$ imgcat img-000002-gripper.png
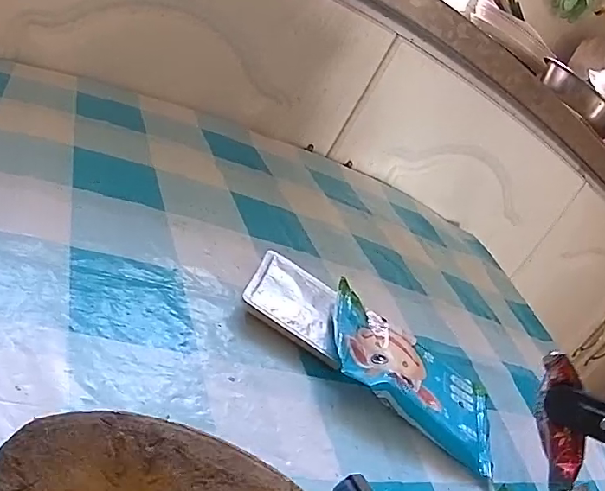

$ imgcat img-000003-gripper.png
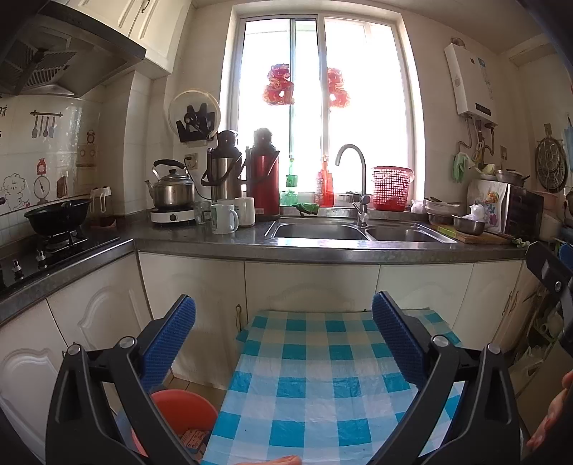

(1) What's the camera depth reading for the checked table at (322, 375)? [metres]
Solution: 0.392 meters
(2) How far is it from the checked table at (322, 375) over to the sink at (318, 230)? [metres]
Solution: 0.652 meters
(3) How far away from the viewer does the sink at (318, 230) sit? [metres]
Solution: 0.959 meters
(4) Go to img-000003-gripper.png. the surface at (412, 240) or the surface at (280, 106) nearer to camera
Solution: the surface at (412, 240)
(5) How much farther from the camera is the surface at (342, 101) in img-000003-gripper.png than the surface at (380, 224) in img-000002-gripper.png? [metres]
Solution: 0.589 meters
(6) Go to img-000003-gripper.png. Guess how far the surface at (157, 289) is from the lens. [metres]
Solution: 0.699 meters
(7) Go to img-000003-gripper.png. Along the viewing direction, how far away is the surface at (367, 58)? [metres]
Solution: 0.992 meters
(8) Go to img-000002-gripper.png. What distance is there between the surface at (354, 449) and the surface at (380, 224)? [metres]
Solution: 0.299 meters
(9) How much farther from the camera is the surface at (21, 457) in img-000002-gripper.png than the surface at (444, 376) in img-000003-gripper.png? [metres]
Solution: 0.050 meters
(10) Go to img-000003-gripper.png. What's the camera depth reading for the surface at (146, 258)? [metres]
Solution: 0.674 meters
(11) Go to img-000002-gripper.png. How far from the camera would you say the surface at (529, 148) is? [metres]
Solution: 0.656 meters
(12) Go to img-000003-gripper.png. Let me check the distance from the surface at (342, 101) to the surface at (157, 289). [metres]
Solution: 1.329 meters
